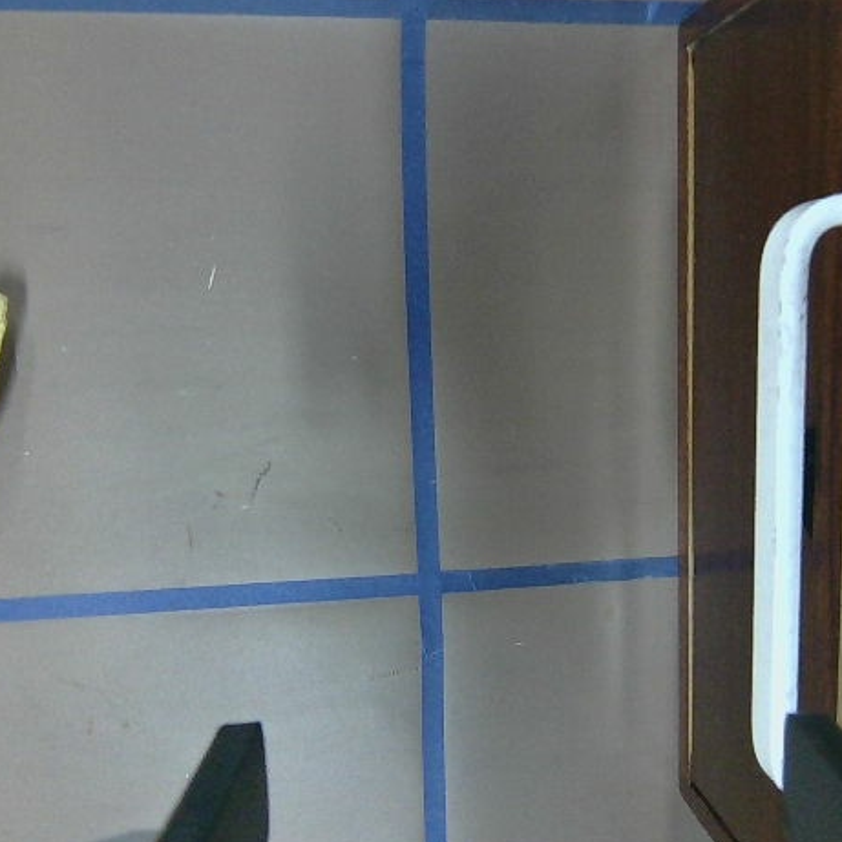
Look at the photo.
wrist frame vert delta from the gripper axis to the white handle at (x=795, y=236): Up 10.0 centimetres
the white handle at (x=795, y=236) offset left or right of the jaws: Right 7.3 centimetres
